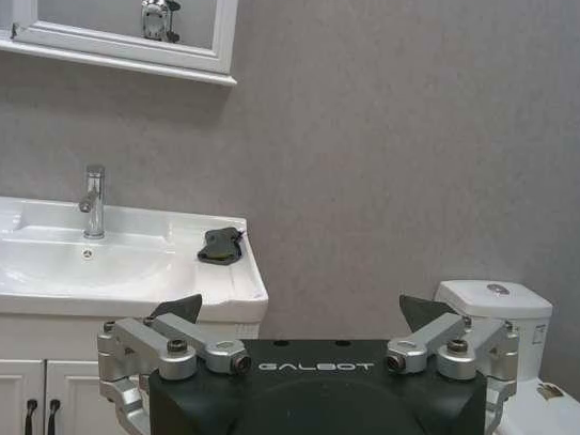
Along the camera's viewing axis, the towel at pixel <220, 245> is 0.98 m out.
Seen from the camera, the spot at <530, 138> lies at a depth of 1.22 m.
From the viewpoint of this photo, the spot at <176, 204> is 1.08 m away.
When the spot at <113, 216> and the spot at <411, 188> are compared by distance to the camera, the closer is the spot at <113, 216>.
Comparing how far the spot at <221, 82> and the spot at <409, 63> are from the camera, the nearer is the spot at <221, 82>.
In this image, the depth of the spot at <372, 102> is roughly 1.10 m.
